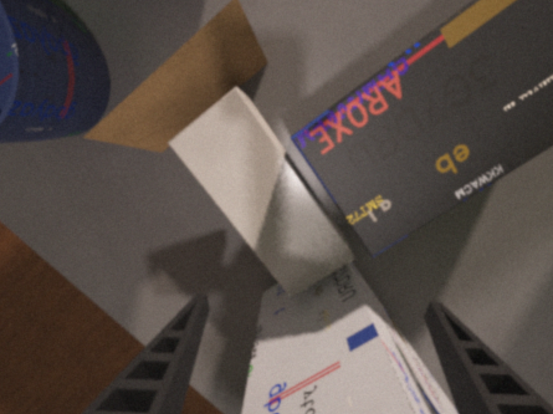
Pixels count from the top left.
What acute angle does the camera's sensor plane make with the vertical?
77°

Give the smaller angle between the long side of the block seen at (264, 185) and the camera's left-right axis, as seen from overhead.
54°

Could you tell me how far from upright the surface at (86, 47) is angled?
4°

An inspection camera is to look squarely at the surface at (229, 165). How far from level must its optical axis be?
90°

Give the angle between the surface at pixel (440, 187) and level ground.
0°

